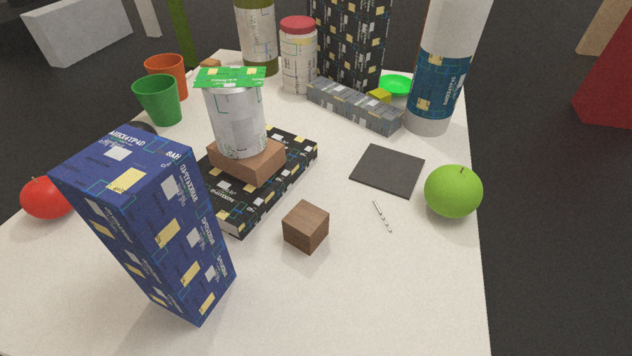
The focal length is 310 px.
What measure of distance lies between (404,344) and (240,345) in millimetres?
178

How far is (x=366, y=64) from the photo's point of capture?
0.632 m

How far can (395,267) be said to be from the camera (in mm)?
405

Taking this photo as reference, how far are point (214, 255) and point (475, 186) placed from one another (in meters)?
0.340

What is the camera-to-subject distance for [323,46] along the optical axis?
71.0 centimetres

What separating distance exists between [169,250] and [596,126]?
7.220 ft

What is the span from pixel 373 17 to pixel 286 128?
25.9 centimetres

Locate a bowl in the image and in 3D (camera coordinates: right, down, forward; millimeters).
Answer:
[396,84], at (189, -221, 740)

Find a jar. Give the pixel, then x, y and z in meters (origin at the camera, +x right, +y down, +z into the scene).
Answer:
(298,52), at (-0.035, -0.256, 0.640)

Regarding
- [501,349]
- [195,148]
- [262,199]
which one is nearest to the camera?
[262,199]

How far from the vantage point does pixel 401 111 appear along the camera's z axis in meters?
0.592

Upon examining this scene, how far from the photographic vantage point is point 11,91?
1933 millimetres

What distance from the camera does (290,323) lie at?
0.355 m

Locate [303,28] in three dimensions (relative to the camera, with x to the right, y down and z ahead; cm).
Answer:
(-2.4, -29.2, 61.2)

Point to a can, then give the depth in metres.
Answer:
(237, 119), 0.400 metres

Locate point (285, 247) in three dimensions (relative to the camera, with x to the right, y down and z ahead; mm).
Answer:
(-42, 95, 426)

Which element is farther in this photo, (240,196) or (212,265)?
(240,196)

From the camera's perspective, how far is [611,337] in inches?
36.43

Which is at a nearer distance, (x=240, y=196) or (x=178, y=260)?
(x=178, y=260)

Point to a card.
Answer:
(230, 77)

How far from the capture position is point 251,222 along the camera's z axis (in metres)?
0.437
